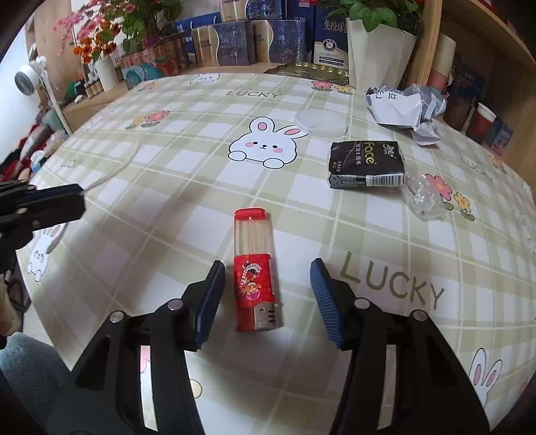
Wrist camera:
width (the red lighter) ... 2.2 cm
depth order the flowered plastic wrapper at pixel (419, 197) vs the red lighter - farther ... The flowered plastic wrapper
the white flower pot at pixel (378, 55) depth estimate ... 28.8 cm
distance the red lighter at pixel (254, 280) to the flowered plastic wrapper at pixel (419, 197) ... 14.8 cm
